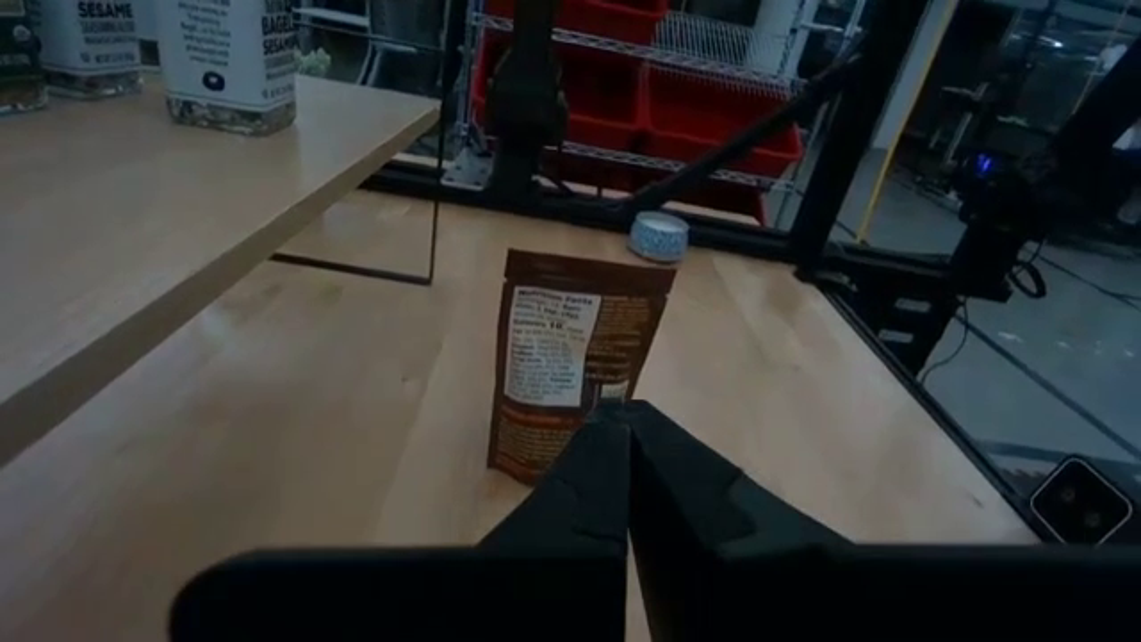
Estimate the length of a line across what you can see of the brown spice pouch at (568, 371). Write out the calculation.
Physical size ≈ 7.2 cm
Edges: (496, 363), (634, 380)
Size in the image = √((634 − 496)² + (380 − 363)²) = 139 px
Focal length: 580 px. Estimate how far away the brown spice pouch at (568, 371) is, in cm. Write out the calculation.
Distance = focal length × physical size ÷ size in the image = 580 × 7.2 ÷ 139 = 30.0 cm
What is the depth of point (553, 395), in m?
0.292
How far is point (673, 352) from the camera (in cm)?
46.5
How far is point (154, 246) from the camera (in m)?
0.155
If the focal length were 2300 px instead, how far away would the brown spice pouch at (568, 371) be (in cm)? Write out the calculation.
Distance = focal length × physical size ÷ size in the image = 2300 × 7.2 ÷ 139 = 119.1 cm
